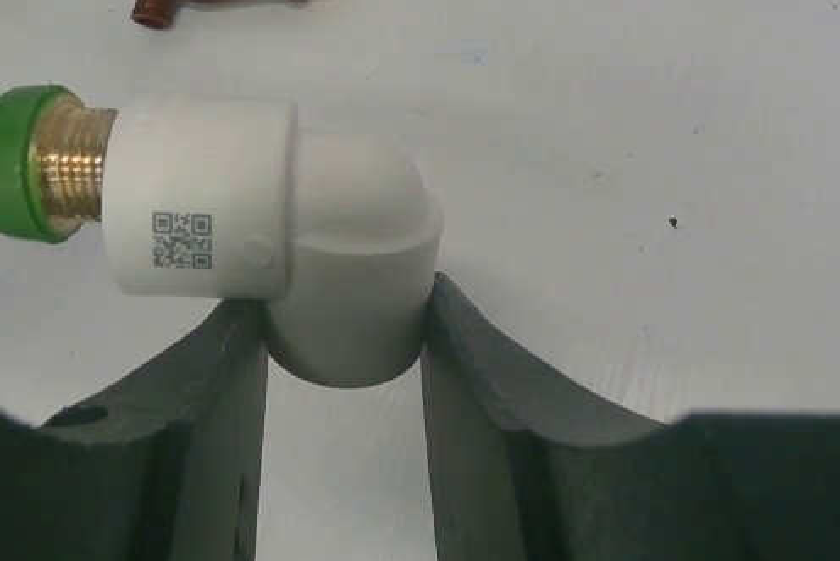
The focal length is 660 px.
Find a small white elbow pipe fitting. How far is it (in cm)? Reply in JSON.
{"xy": [229, 202], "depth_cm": 10.7}
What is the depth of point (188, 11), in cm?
35.8
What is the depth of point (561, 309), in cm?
27.4
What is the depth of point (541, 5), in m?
0.312
